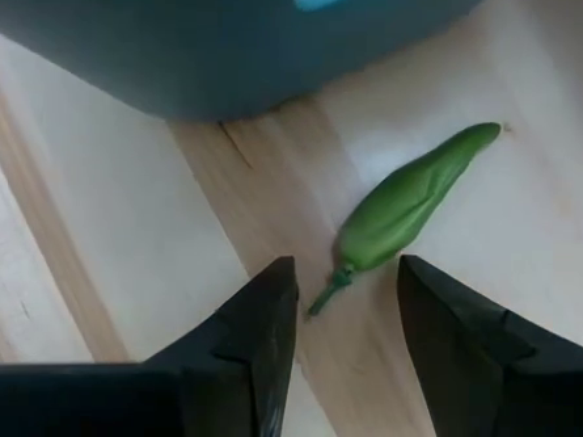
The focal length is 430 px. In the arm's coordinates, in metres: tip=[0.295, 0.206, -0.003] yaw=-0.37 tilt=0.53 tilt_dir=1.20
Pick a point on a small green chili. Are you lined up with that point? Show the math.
Small green chili: at (414, 208)
Going straight down, the gripper lands at: (347, 274)
Gap right in the picture ≈ 0.016 m
Gap up in the picture ≈ 0.016 m
Picture right, in the arm's axes = (cos(yaw), sin(yaw)) = (cos(-0.37), sin(-0.37)) = (0.932, -0.362)
Picture up, in the arm's axes = (-sin(yaw), cos(yaw)) = (0.362, 0.932)
Move = gap right × picture right + gap up × picture up = 0.016 × (0.932, -0.362) + 0.016 × (0.362, 0.932) = (0.021, 0.009) m
Goal = tip + move = (0.295, 0.206) + (0.021, 0.009) = (0.316, 0.215) m
Distance to move = √(0.021² + 0.009²) = 0.023 m
Lined up (within 0.02 m)? 0.023 ≥ 0.02, so no
